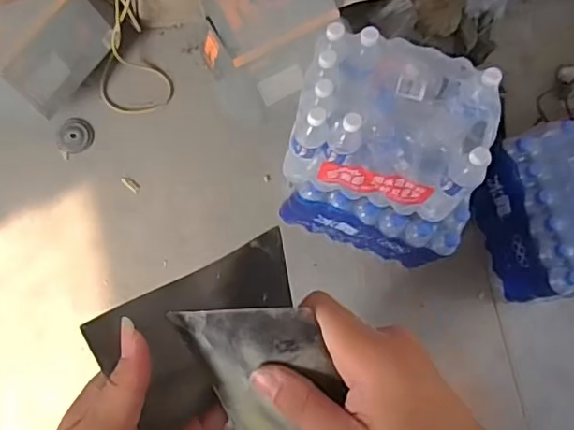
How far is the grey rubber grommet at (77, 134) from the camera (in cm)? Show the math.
Edges: (56, 136), (94, 136)
Real size ≈ 9.3 cm
Size in the image = 94 - 56 = 38 px
Focal length ≈ 570 px
Distance from the camera = focal length * real size / size in the image = 570 * 9.3 / 38 = 139.5 cm
